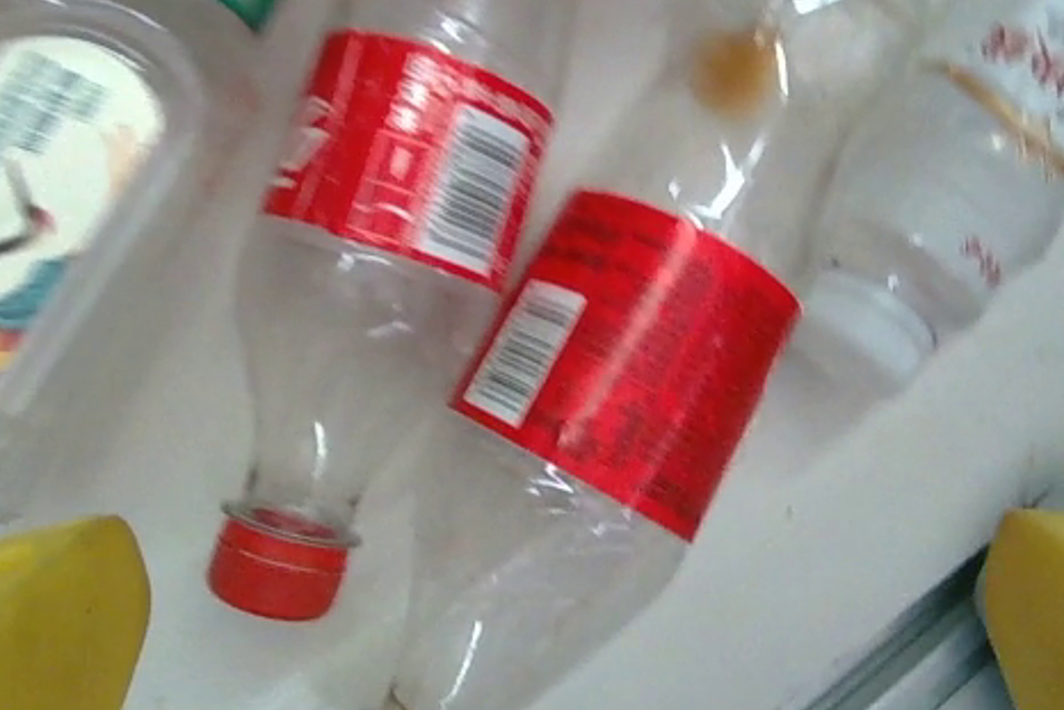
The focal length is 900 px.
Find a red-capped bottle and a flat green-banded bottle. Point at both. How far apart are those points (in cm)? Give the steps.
Red-capped bottle: at (400, 206), depth ≈ 19.0 cm
Flat green-banded bottle: at (23, 229), depth ≈ 16.7 cm
Offset in the image plane ≈ 6.7 cm
Depth offset = 19.0 - 16.7 = 2.3 cm
Straight-line distance = √(offset in the image plane² + depth offset²) = √(6.7² + 2.3²) = 7.1 cm
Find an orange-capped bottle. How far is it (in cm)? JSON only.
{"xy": [617, 389], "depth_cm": 19.8}
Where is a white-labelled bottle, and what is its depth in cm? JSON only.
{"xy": [1005, 115], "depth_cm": 25.6}
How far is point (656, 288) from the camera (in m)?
0.204
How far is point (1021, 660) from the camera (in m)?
0.088
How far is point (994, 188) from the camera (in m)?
0.252
